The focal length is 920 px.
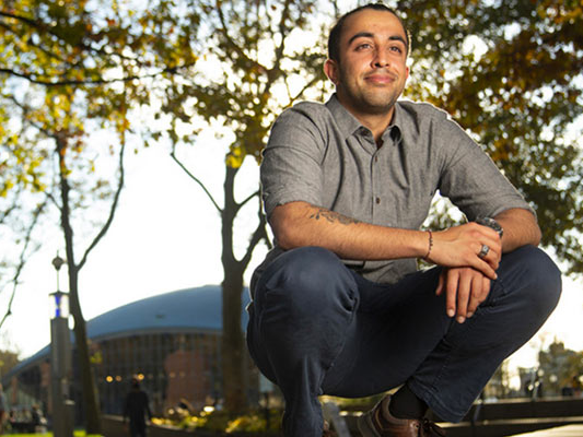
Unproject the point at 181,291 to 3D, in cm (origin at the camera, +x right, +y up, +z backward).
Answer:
(-944, -622, -7821)

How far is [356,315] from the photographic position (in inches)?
96.1

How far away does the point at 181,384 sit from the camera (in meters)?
73.4

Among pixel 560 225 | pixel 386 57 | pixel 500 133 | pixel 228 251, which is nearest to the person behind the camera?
pixel 386 57

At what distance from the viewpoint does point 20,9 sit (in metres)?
13.2

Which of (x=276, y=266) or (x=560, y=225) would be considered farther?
(x=560, y=225)

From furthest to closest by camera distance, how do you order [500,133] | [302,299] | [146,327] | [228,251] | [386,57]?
1. [146,327]
2. [228,251]
3. [500,133]
4. [386,57]
5. [302,299]

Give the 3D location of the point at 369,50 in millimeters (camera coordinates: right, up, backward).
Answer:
(219, 476, -2630)

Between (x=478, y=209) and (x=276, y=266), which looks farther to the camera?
(x=478, y=209)

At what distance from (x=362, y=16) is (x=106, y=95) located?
1010 cm

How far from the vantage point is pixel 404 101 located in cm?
289

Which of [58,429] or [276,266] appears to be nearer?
[276,266]

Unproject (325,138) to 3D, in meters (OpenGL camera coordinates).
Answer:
(0.09, 0.22, -2.58)

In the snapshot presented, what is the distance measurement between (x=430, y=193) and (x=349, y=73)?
1.40ft

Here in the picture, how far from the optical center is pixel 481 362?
2.55 m

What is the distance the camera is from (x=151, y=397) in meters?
72.4

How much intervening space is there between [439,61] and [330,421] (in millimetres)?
15083

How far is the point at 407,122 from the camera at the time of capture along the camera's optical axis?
8.97 feet

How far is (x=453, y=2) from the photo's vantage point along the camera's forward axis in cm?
1288

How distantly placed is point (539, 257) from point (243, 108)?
9094mm

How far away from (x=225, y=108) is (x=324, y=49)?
592cm

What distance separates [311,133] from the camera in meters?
2.52

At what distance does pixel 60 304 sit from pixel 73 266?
6628mm
